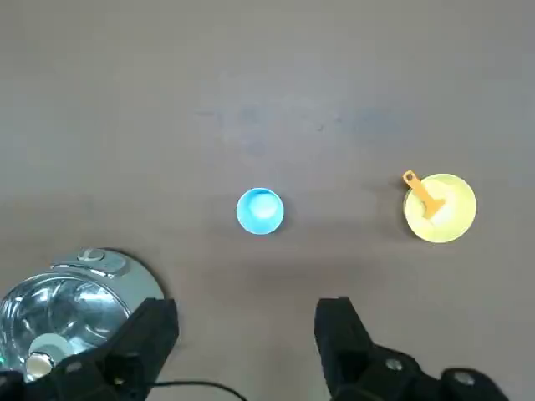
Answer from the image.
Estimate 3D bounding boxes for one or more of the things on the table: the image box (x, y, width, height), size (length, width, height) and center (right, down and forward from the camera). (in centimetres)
1. yellow bowl: [404, 174, 72, 69]; [11.8, 10.8, 4.1]; [30.4, 1.4, 57.0] cm
2. blue cup: [237, 188, 47, 47]; [7.9, 7.8, 4.9]; [-1.1, 1.7, 58.5] cm

